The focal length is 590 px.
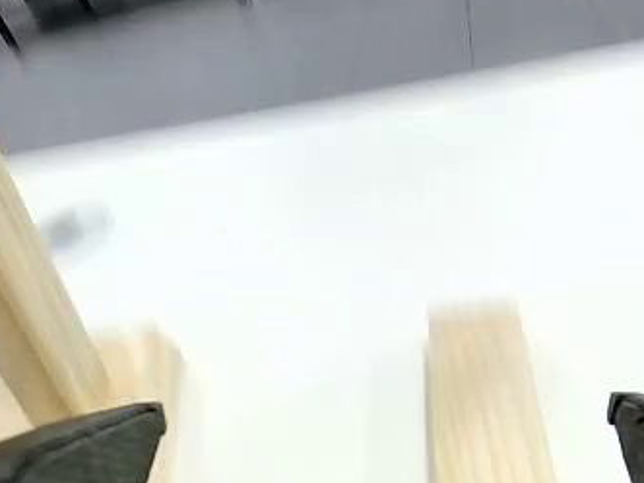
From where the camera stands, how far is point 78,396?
24.6 cm

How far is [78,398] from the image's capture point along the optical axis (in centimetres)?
24.7

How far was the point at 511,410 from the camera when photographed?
0.616 feet

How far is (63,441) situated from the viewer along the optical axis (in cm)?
7.7

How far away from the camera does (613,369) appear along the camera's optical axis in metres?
0.199

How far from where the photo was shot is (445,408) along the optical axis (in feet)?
0.643

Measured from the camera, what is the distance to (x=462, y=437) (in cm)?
18.5

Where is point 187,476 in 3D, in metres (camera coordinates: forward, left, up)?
(0.225, 0.052, -0.090)

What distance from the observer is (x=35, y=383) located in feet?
0.785

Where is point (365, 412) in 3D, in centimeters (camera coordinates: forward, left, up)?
(22.0, -1.6, -6.5)

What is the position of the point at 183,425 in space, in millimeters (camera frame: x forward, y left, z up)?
(248, 58, -77)

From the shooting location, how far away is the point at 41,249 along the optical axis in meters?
0.248
